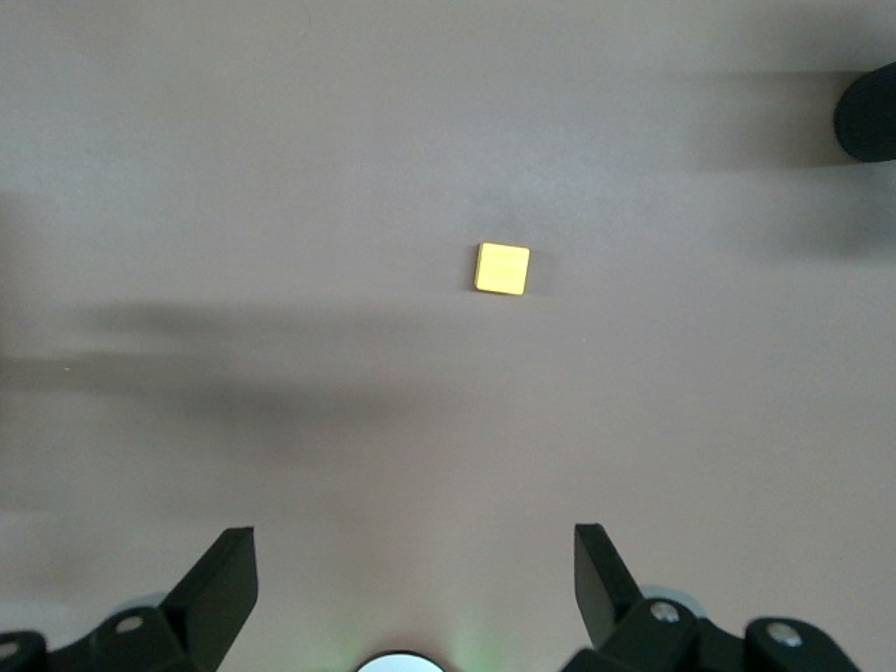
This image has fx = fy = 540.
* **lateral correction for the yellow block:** right
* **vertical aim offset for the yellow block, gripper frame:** up: 3in
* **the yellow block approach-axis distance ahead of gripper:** 17in
